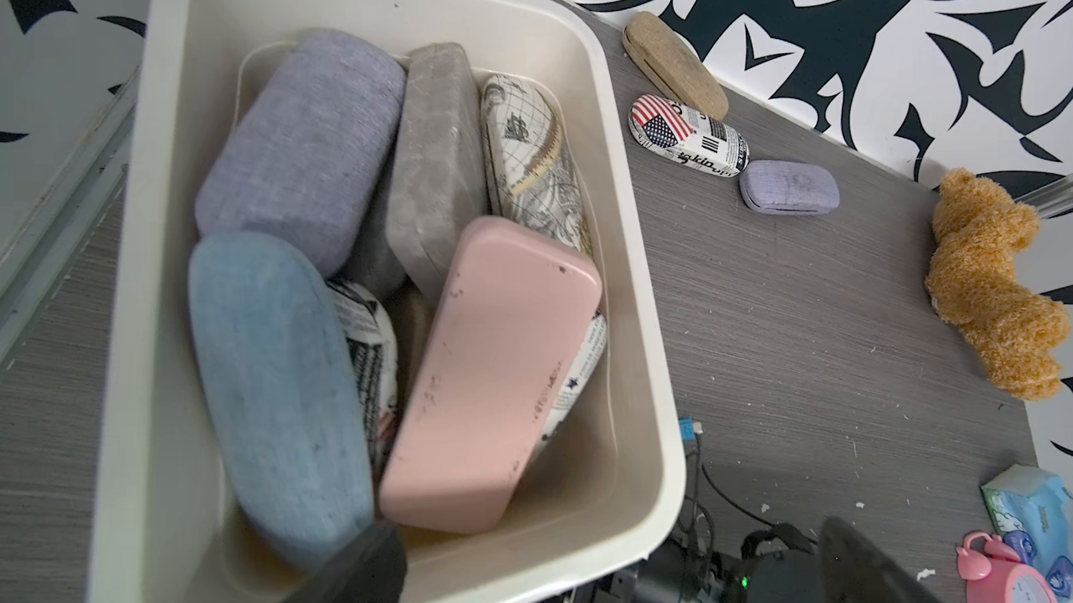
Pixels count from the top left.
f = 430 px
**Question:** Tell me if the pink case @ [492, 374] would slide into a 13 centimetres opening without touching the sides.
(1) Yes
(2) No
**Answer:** (1)

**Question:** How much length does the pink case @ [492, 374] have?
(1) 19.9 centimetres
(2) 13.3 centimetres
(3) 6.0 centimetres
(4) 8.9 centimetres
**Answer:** (2)

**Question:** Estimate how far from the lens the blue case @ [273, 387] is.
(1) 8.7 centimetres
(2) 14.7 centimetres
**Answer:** (2)

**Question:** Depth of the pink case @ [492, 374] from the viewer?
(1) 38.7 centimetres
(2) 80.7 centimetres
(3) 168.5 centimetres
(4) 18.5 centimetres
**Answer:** (4)

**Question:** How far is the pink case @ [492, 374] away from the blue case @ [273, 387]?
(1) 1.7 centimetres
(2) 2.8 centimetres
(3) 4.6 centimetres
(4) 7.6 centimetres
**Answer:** (4)

